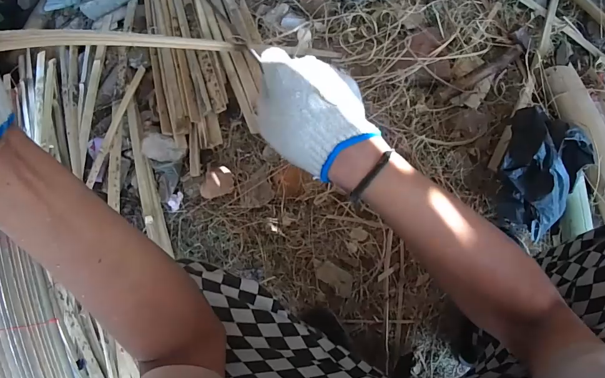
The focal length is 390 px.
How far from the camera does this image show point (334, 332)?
2.238ft

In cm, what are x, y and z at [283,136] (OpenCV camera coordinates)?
(-1.6, -4.5, 32.4)

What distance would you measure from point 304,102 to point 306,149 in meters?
0.040

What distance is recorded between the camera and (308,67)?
0.329 metres

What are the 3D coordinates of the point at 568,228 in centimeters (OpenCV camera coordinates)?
(48.5, 6.7, 57.2)

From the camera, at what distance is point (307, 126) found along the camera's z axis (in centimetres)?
30.8

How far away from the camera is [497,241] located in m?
0.296

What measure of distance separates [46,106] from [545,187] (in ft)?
3.381

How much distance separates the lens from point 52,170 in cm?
19.8

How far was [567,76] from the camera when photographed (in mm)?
580

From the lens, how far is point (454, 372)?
62.9cm

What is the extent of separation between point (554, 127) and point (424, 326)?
1.355 ft

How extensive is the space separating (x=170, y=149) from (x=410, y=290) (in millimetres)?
546

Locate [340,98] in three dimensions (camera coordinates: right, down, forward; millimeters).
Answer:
(33, -77, 322)

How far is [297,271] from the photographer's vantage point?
27.95 inches

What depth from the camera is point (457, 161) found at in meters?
0.674
